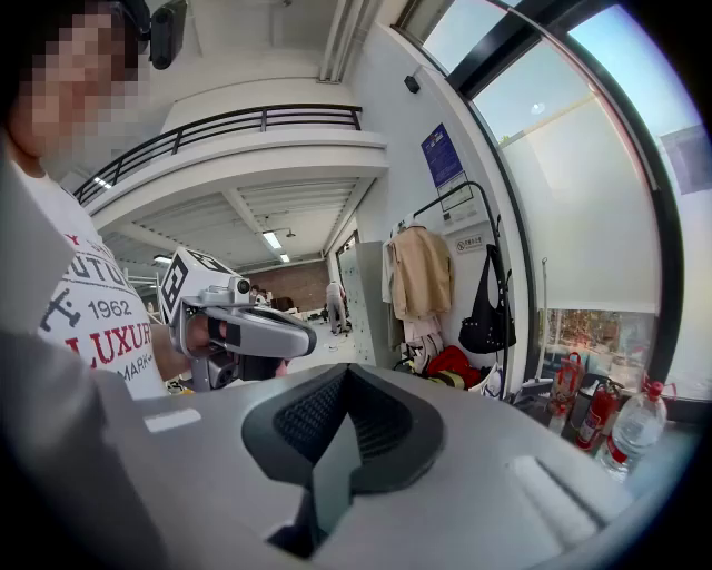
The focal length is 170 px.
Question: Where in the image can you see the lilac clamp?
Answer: not found

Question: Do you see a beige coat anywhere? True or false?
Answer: true

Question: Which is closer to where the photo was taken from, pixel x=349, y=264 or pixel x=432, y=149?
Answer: pixel x=432, y=149

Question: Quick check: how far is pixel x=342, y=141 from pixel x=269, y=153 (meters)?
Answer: around 0.83 metres

